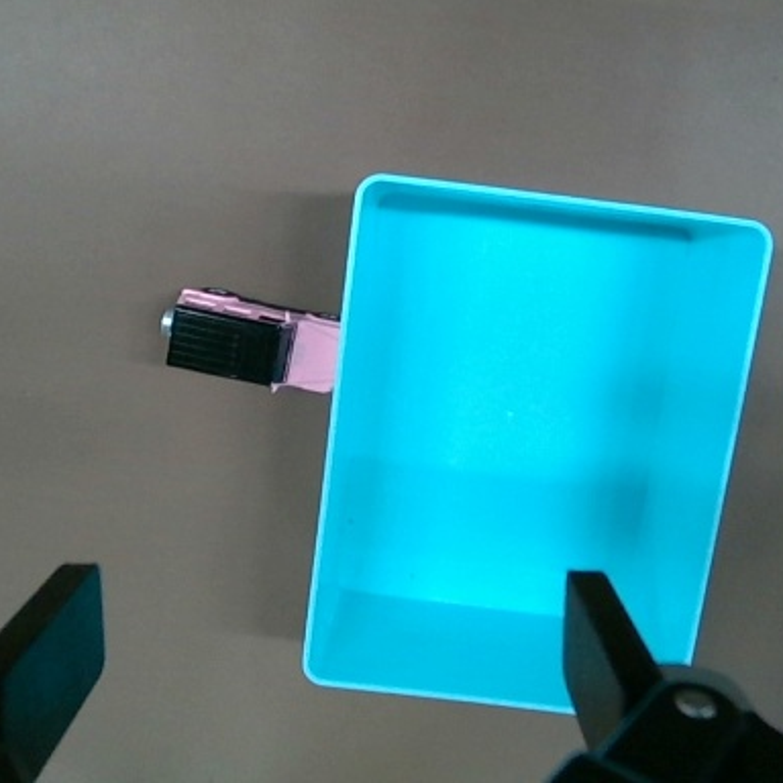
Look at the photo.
the bin at 714,396 forward offset from the fingertips along the approach axis (millimeters): 299
the bin at 714,396 left/right of gripper: right
